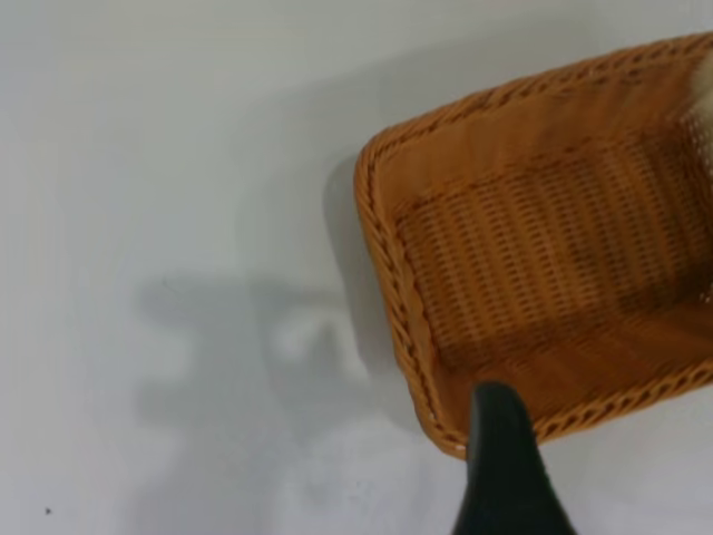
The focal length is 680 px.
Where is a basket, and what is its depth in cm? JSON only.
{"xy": [536, 246], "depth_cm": 48.4}
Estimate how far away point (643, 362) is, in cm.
43.4
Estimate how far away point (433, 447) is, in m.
0.48
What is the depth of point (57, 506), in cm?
44.1
